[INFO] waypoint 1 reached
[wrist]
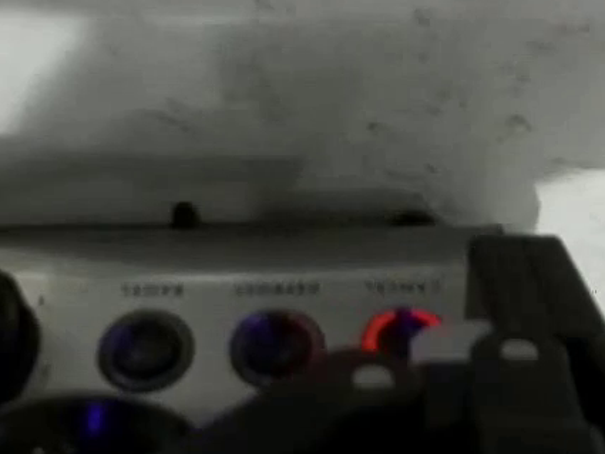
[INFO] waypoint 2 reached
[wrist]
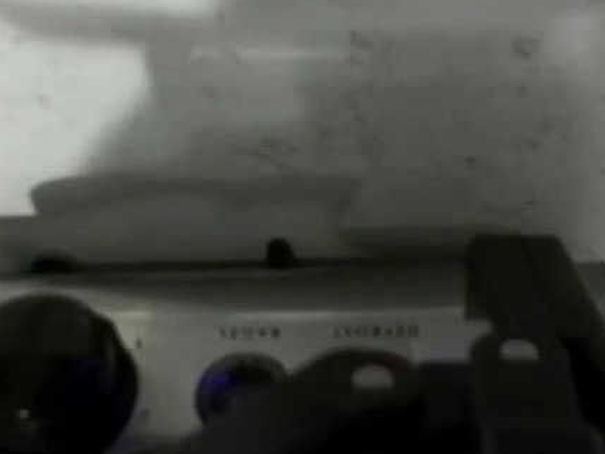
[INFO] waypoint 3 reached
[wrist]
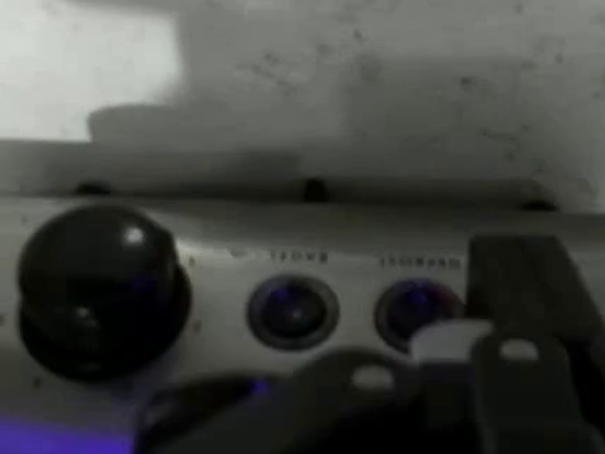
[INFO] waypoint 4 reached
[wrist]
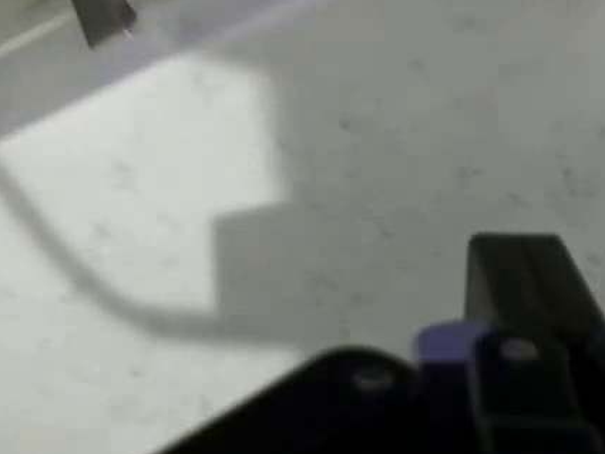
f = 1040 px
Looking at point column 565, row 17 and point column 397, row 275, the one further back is point column 397, row 275.
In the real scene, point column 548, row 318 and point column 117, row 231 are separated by 123 mm, point to point.
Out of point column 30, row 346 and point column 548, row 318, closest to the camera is point column 548, row 318.
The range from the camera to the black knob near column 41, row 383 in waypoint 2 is 164 mm.
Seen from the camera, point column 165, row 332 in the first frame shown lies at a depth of 179 mm.
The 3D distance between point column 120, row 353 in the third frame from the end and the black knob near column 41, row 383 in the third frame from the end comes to 15 mm.
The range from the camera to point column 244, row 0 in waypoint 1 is 180 mm.
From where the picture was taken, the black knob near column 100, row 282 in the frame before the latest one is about 171 mm away.
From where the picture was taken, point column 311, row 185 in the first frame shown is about 219 mm away.
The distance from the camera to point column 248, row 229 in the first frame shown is 229 mm.
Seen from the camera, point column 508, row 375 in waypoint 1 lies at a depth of 121 mm.
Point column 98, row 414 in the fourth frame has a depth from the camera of 263 mm.
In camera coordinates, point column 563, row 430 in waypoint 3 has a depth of 103 mm.
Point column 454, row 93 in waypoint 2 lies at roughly 187 mm from the camera.
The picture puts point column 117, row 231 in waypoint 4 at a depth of 236 mm.
